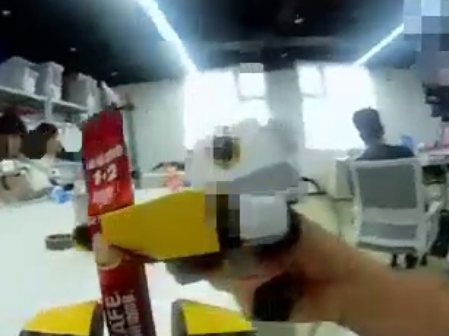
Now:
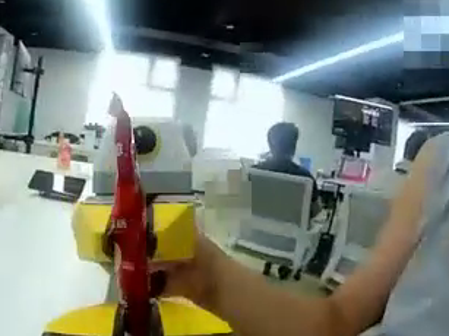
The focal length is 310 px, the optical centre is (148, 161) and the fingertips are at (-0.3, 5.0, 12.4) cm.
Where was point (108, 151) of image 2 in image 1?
[197, 167]
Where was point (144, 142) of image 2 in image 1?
[225, 151]
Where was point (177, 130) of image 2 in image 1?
[263, 134]
